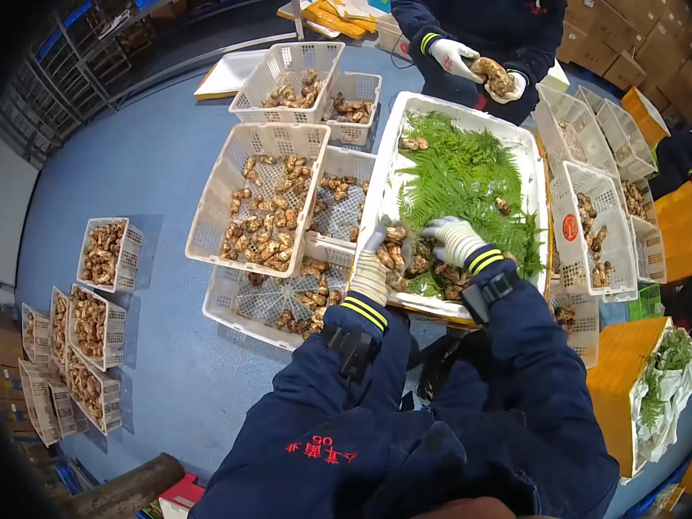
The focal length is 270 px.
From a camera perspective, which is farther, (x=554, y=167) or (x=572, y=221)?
(x=554, y=167)

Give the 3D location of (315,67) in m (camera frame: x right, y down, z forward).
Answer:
(-0.175, -0.925, 1.029)

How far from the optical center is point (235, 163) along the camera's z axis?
33.33 inches

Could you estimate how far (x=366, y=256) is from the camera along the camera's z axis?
0.45 m

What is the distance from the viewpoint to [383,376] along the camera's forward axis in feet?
1.45

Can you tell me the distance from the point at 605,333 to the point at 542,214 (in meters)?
0.92

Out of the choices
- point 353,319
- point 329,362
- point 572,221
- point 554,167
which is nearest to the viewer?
point 329,362

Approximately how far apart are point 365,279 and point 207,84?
5.529 ft

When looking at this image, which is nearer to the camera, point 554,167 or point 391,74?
point 554,167

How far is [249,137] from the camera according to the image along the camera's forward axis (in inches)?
34.68

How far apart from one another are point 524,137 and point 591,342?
880 millimetres

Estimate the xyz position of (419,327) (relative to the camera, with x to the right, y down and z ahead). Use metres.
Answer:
(0.267, 0.251, 0.921)

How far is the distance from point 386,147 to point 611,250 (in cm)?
102.6

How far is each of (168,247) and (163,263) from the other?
0.264ft

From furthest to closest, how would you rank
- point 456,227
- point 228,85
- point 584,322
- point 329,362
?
point 228,85 > point 584,322 > point 456,227 > point 329,362

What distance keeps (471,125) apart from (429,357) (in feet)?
2.74

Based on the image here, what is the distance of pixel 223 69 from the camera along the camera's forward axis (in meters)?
1.28

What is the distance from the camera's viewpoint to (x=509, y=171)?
0.61m

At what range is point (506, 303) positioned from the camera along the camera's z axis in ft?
1.18

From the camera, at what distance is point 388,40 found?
4.064 ft

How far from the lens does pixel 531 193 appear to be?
59.1 cm

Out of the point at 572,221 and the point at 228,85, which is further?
the point at 228,85

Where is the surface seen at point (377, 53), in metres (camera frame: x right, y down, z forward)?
(0.169, -1.363, 1.353)
